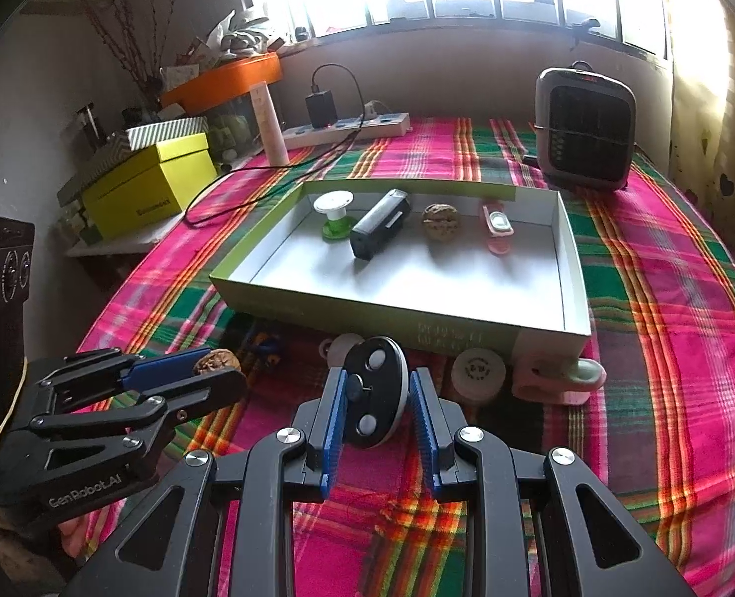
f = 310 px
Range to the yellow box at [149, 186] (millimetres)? The yellow box at [149, 186] lies at roughly 388 mm from the camera.
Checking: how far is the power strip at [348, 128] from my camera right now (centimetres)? Relative to the camera, the power strip at [348, 128] sits at a depth of 46.0 cm.
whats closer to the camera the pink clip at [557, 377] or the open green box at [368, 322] Comparing how far the pink clip at [557, 377] and the open green box at [368, 322] are from the camera, the nearer is the pink clip.
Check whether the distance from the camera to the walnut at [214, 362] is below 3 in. no
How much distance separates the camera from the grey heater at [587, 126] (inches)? From the lens, the grey heater at [587, 126] is about 8.5 in away.
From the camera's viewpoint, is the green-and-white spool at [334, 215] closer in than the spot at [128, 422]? no
